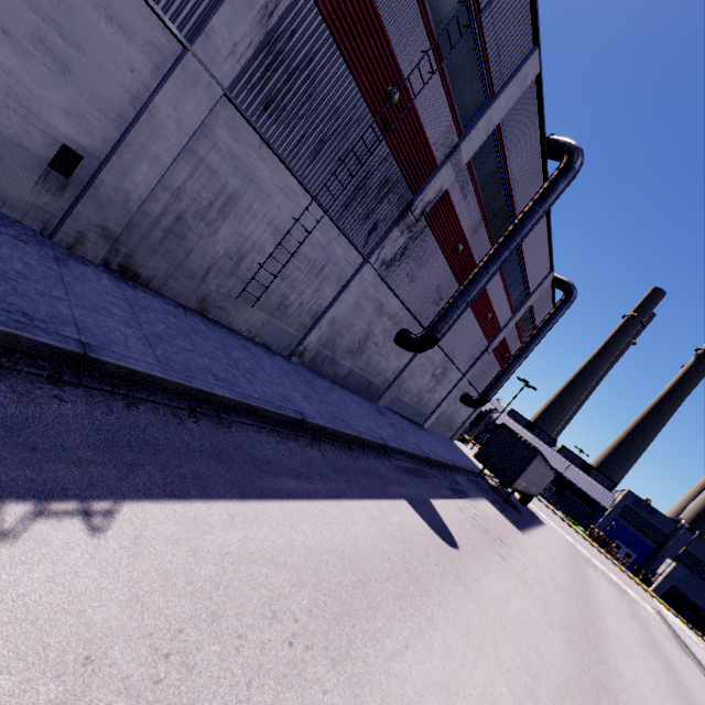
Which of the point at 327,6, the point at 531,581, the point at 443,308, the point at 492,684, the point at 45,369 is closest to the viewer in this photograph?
the point at 45,369

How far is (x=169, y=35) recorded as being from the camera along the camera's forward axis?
7.05m

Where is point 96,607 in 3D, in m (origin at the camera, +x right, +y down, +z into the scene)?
(-1.94, 1.93, 2.67)

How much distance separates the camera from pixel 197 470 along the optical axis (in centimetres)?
483

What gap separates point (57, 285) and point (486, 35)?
14.4 m

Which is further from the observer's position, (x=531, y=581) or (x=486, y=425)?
(x=486, y=425)

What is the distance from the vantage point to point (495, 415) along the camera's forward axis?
244ft

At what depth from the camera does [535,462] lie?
21.0m

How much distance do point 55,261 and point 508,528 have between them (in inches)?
766

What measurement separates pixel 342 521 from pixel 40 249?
765cm

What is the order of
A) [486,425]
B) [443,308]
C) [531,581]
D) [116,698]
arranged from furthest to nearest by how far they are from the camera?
[486,425] > [443,308] > [531,581] > [116,698]

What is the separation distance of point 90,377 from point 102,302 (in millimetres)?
2470

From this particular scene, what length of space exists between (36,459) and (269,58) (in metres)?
9.39

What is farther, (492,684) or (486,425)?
(486,425)

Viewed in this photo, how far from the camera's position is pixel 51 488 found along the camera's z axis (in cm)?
321

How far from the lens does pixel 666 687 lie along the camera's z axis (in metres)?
12.0

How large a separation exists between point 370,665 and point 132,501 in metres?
3.22

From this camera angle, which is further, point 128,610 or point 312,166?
point 312,166

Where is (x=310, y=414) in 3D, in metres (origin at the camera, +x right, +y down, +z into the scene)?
(-1.14, 1.67, 9.48)

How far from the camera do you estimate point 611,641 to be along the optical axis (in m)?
12.2

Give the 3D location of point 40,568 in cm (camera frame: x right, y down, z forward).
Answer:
(-234, 162, 264)

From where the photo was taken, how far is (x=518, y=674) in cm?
606

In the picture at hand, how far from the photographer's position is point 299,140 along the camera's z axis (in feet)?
31.9
